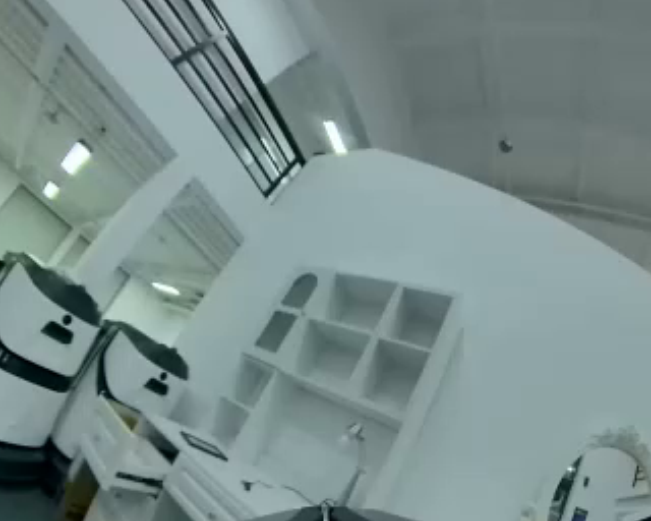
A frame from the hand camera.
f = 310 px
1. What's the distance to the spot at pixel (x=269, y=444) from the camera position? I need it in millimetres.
1058
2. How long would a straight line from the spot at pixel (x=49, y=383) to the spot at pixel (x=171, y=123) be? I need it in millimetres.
1655
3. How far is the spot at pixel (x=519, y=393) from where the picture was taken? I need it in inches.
32.5
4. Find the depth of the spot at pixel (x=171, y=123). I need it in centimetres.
187.6
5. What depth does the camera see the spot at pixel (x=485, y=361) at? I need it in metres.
0.951
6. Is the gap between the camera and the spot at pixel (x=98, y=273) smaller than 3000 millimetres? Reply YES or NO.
YES
